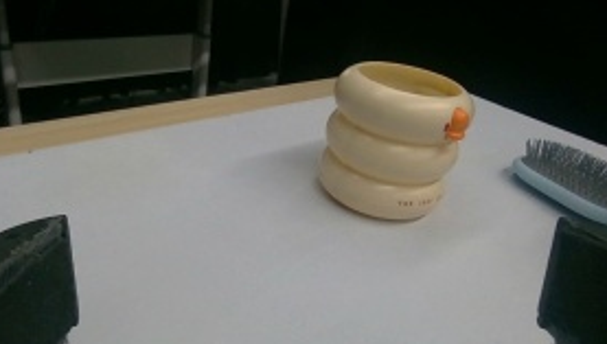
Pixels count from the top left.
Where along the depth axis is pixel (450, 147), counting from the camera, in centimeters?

35.5 centimeters.

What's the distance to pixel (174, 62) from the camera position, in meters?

1.897 meters.

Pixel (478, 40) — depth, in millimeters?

1332 millimeters.

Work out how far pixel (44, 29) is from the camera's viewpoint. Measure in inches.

63.2 inches.

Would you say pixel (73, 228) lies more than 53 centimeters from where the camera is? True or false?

False.

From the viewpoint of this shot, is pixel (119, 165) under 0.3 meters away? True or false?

False.

